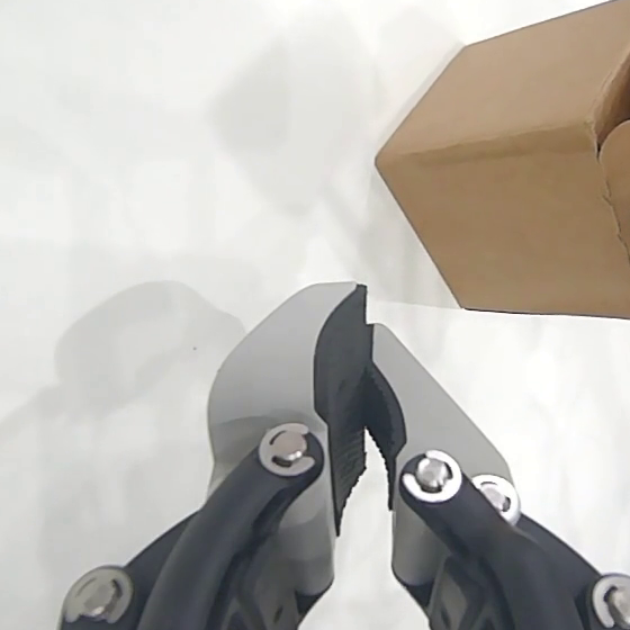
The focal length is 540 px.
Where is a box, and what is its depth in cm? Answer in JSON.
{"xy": [525, 168], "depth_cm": 16.1}
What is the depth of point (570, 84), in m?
0.155
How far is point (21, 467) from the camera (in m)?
0.119
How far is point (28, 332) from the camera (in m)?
0.118
